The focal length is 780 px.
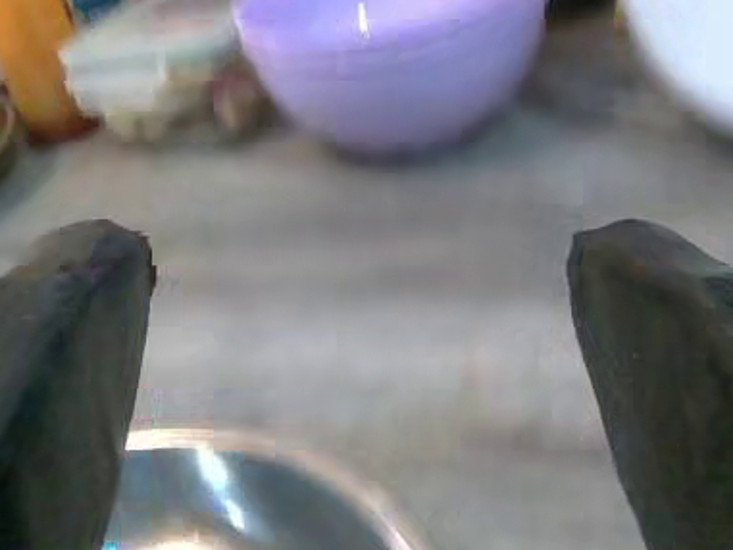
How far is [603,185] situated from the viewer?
0.29 m

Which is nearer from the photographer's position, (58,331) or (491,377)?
(58,331)

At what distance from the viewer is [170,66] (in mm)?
362

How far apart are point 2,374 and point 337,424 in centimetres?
16.7

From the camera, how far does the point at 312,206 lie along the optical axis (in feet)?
1.06

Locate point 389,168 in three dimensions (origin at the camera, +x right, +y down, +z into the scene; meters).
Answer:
(0.010, -0.046, 0.335)

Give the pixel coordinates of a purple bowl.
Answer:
(395, 25)

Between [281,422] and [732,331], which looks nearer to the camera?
[732,331]

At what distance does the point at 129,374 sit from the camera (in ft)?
0.30

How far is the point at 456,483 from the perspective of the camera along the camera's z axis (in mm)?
200

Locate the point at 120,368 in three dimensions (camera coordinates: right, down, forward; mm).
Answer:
(-27, 10, 86)

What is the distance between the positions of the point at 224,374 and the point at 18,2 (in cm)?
26.8

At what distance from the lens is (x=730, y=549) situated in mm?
69

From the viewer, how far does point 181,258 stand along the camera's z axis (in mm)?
313

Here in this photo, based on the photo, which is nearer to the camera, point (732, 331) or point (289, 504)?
point (732, 331)

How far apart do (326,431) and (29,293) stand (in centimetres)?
15.6

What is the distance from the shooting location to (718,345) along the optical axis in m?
0.07

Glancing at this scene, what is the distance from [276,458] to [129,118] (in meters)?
0.24
